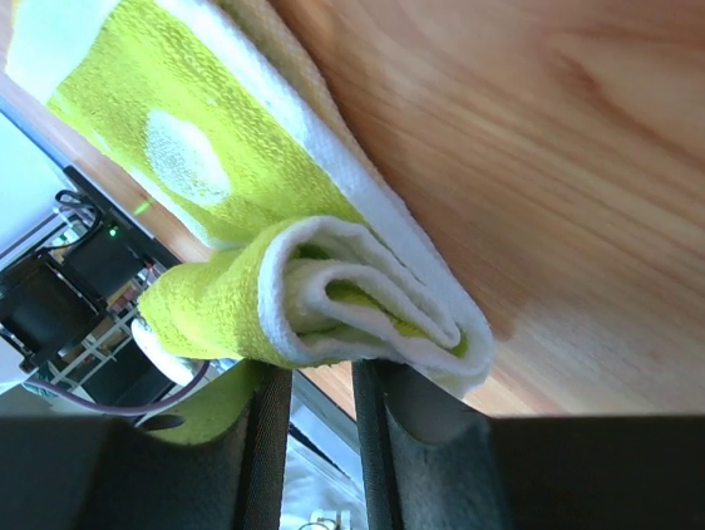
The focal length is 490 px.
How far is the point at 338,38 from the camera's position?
8.0 centimetres

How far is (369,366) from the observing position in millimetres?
104

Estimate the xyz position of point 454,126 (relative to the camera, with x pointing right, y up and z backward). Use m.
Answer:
(0.016, 0.022, -0.076)

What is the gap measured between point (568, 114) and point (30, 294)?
46.9 cm

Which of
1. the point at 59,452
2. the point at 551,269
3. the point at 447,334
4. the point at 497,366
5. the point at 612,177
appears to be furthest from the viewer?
the point at 497,366

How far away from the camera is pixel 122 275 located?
0.47 meters

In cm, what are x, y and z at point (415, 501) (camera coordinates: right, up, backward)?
(0.7, -2.7, -5.7)

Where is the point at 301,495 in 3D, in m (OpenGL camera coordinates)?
(-0.109, -0.490, -1.031)

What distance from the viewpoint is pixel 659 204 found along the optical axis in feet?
0.20

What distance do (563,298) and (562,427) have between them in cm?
6.0

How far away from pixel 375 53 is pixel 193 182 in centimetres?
7.1

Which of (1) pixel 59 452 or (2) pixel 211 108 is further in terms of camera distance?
(2) pixel 211 108

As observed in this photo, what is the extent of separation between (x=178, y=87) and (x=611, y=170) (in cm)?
7.9

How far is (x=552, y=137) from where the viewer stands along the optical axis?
66 mm

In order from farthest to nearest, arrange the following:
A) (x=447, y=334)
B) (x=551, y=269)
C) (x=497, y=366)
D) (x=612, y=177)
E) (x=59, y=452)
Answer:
(x=497, y=366) > (x=447, y=334) > (x=551, y=269) > (x=612, y=177) > (x=59, y=452)

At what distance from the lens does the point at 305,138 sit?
89 millimetres

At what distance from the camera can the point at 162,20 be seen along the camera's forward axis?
0.272 feet

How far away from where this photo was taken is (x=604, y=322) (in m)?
0.09

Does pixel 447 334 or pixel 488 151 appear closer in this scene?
pixel 488 151

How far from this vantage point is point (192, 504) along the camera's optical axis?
0.157ft

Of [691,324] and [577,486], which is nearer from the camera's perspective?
[577,486]

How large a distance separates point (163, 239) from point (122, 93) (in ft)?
1.05

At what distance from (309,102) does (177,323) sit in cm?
8.9
